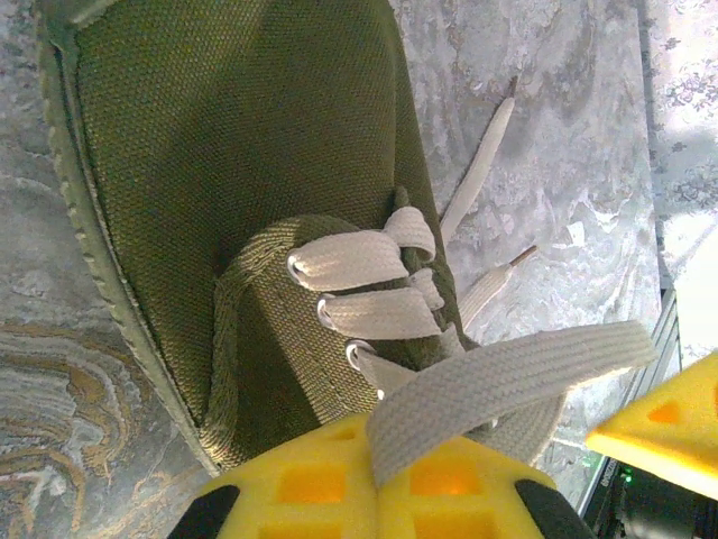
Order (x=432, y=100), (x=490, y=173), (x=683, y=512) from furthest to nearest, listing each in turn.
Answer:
1. (x=683, y=512)
2. (x=490, y=173)
3. (x=432, y=100)

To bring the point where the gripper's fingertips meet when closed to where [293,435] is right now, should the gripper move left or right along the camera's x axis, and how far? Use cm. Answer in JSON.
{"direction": "left", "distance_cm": 1.8}

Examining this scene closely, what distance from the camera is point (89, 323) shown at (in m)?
0.106

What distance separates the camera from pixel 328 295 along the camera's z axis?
0.090 m

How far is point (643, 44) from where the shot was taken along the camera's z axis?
499 mm

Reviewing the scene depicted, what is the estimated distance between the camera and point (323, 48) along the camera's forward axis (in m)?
0.107

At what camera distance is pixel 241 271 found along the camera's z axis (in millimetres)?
94

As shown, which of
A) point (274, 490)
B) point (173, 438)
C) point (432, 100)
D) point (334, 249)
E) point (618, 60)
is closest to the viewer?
point (274, 490)

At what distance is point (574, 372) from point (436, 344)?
0.090 feet

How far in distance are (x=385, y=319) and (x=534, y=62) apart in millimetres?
253

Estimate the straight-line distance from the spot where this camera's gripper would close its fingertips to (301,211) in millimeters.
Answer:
53

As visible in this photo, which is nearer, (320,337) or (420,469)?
(420,469)

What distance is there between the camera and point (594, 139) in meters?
0.349

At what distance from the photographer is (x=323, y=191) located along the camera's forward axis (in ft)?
0.349

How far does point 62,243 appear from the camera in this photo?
10.1cm

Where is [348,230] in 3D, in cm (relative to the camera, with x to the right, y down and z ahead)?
(-0.3, -0.8, 9.2)

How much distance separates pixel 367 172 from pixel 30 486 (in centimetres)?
10.7

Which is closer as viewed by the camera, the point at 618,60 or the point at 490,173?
the point at 490,173

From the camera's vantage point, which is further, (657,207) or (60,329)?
(657,207)

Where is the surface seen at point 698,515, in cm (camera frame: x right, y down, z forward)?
(26.7, 19.7, 34.9)

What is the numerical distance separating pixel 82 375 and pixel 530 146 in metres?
0.258

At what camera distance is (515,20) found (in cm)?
25.2

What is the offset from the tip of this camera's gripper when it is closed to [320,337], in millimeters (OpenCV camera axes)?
(-11, -21, 2)

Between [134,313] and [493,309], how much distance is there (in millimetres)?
197

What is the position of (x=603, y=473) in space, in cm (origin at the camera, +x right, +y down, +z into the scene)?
(21.1, 17.9, 38.5)

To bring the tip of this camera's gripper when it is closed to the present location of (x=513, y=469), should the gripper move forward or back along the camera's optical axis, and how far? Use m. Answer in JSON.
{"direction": "back", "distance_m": 0.028}

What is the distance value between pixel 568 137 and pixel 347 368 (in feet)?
0.940
